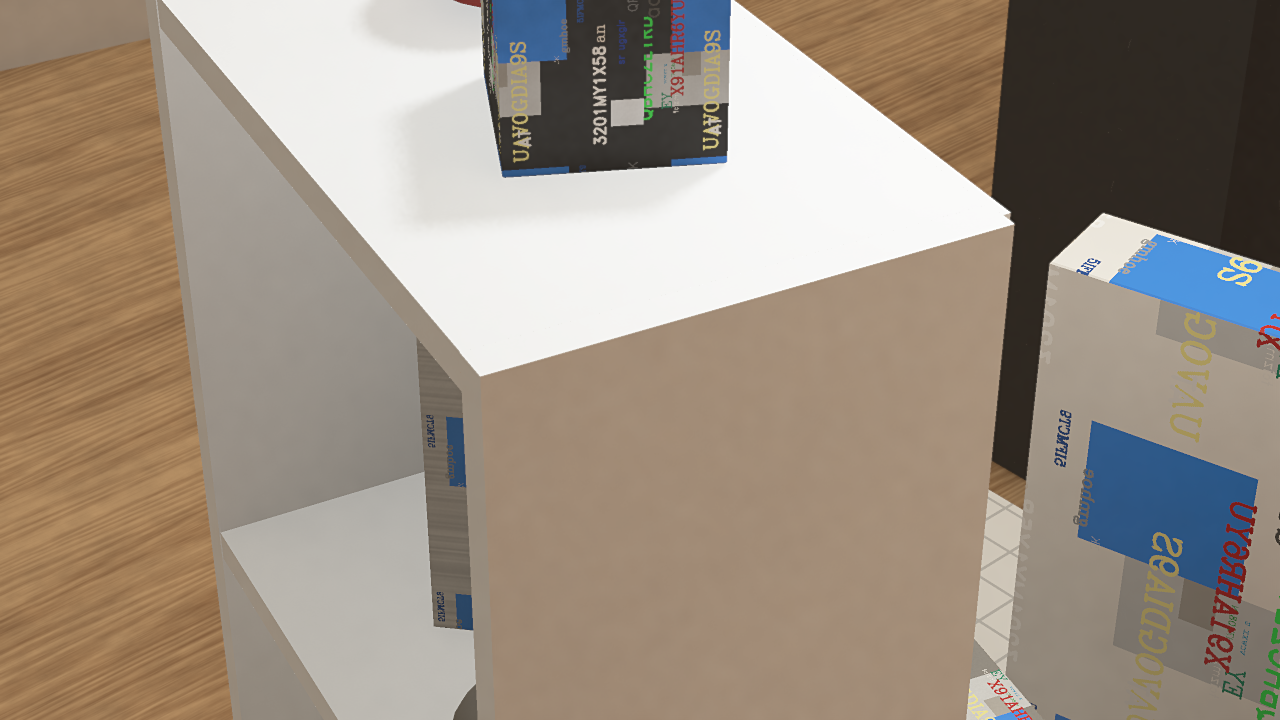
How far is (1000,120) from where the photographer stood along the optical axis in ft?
8.807

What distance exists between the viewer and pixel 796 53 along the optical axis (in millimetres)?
862

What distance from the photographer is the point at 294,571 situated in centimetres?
101.9

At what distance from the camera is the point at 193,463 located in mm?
2909

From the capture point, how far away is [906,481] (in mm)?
797

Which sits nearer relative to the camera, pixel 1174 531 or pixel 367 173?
pixel 367 173

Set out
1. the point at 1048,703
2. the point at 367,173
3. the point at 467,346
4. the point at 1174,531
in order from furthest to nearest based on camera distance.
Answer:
the point at 1048,703
the point at 1174,531
the point at 367,173
the point at 467,346

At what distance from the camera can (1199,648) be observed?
1197mm

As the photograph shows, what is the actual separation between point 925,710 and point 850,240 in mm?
196

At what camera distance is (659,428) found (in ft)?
2.407

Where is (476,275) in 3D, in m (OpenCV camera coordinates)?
(-0.049, -0.025, 0.737)

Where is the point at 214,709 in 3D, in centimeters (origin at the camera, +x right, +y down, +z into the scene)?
(-44.2, 36.3, 254.5)

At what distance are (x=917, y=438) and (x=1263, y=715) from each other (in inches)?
18.92

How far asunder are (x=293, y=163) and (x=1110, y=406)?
499mm

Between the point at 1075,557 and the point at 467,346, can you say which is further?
the point at 1075,557

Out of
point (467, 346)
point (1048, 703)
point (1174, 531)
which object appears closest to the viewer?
point (467, 346)

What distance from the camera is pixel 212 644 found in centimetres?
263.2

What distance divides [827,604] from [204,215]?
31.0 cm

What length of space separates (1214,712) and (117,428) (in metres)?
1.986

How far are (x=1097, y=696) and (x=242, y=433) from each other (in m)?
0.482

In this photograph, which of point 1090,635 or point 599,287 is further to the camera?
point 1090,635

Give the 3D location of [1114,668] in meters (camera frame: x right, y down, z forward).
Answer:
(0.239, 0.156, 1.235)

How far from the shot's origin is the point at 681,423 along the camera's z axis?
0.737 metres
